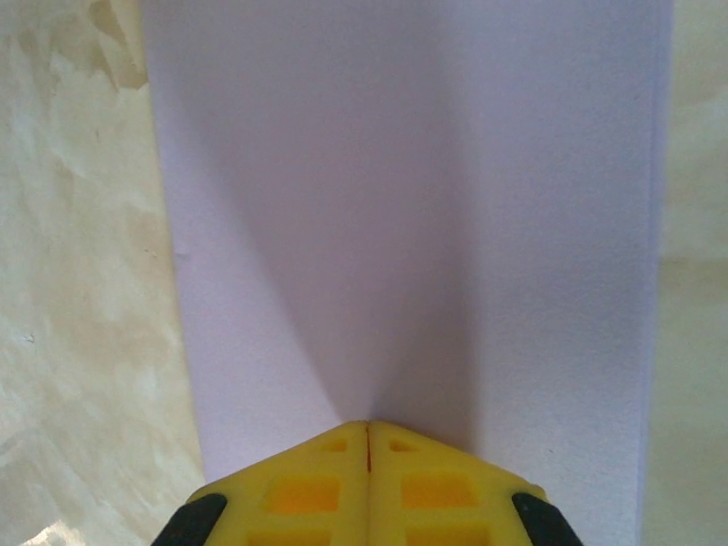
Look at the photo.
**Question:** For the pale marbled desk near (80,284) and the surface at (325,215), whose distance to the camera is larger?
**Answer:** the pale marbled desk near (80,284)

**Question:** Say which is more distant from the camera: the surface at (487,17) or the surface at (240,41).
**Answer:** the surface at (240,41)

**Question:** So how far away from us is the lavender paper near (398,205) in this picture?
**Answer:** 7.9 cm

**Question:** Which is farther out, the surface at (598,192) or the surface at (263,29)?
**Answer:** the surface at (263,29)

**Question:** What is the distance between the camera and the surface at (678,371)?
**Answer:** 6.3 cm

